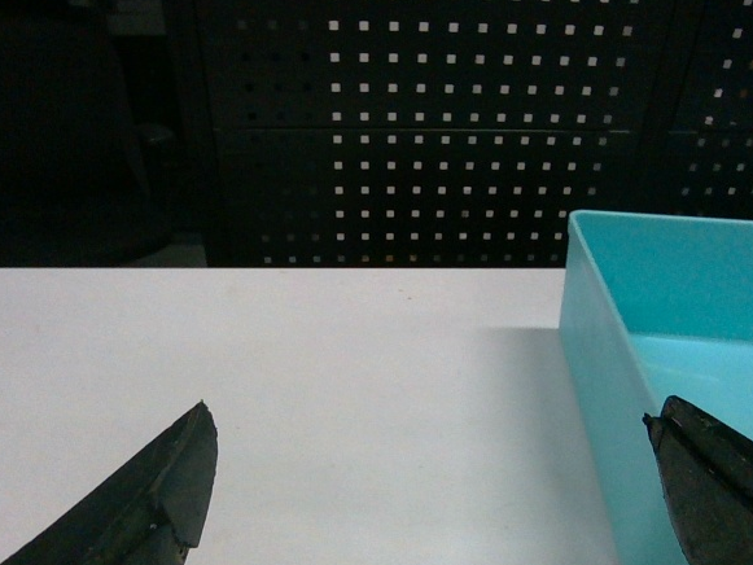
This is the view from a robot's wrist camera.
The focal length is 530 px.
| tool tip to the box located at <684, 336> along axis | 28.8 cm |
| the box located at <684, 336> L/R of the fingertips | right |
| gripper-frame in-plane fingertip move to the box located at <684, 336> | right: 23.9 cm, down: 17.3 cm |
